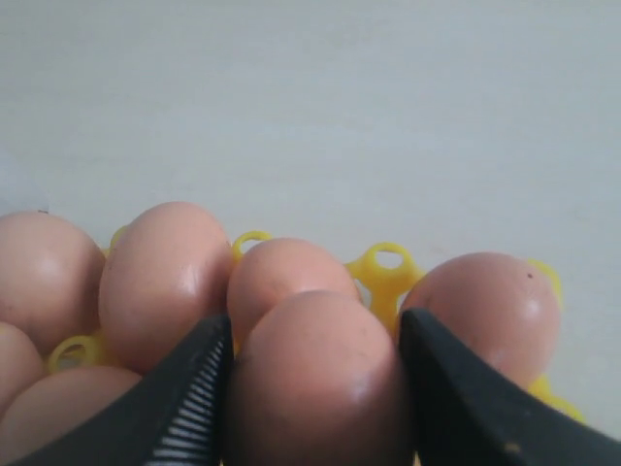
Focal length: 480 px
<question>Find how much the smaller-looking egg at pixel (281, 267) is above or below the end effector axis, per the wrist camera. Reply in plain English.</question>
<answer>About 11 millimeters up.</answer>
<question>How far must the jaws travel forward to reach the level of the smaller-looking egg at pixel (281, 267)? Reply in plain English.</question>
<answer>Looks like 23 millimeters.</answer>
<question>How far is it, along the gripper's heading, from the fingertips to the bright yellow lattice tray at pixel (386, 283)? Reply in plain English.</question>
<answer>Close to 42 millimeters.</answer>
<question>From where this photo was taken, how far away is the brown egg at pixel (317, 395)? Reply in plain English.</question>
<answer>88 millimeters from the camera.</answer>
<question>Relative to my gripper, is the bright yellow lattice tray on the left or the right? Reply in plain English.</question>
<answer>right</answer>
